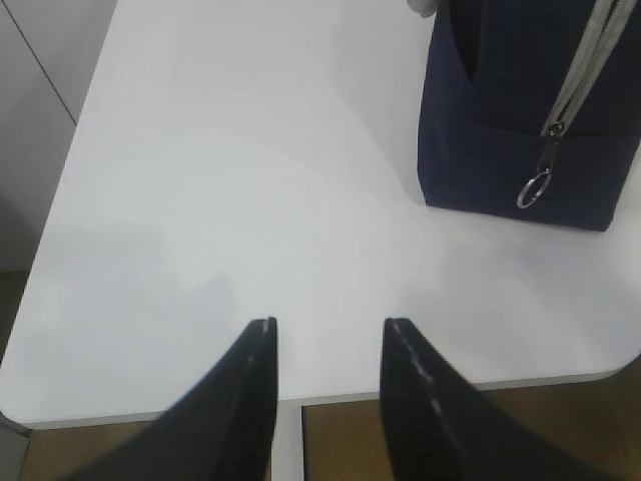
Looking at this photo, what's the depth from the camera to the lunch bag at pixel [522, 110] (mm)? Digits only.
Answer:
321
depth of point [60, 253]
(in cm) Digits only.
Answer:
41
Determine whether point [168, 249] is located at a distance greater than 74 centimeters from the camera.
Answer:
No.
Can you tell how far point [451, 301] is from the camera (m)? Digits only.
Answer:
0.36
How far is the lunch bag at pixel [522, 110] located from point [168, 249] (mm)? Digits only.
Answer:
286
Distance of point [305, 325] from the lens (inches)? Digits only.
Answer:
14
